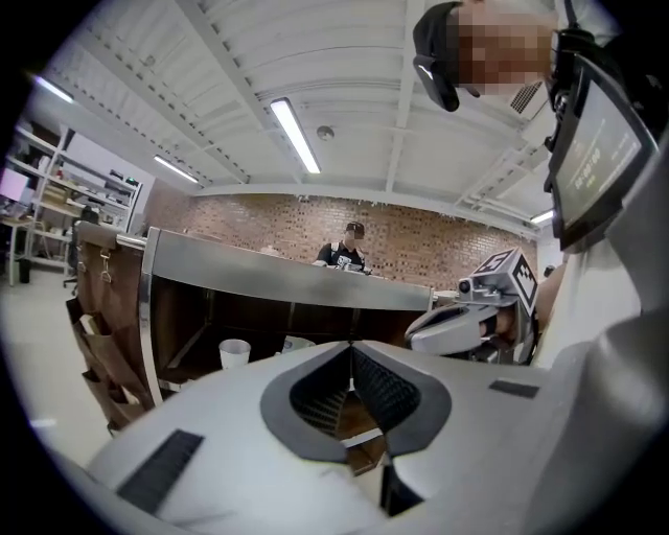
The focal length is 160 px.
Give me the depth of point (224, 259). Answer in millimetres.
231 millimetres.
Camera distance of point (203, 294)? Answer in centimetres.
It's roughly 48.8 centimetres from the lens.
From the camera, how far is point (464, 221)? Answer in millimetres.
That's 2511 millimetres.
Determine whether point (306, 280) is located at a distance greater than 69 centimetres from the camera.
no
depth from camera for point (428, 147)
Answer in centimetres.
I'd say 159.5 centimetres.
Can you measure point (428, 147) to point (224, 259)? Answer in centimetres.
It's about 240.7 centimetres.
